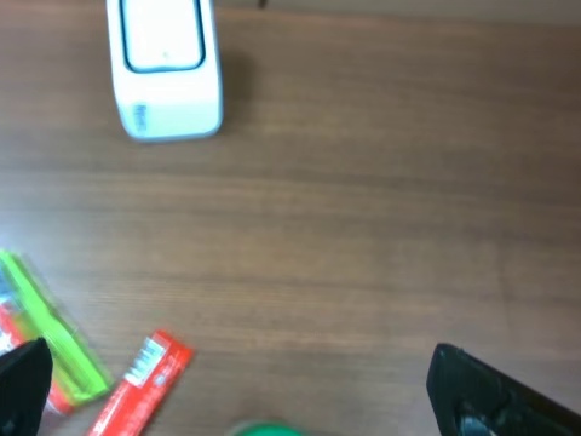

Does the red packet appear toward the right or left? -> left
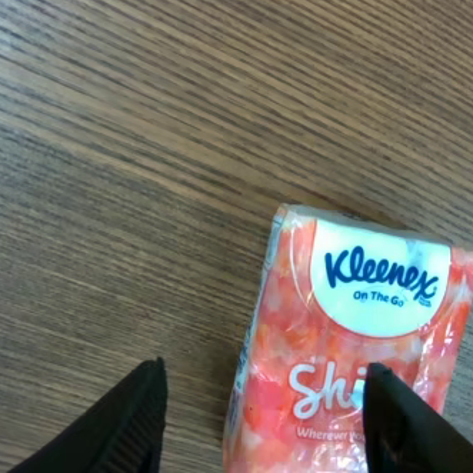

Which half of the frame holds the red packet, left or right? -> right
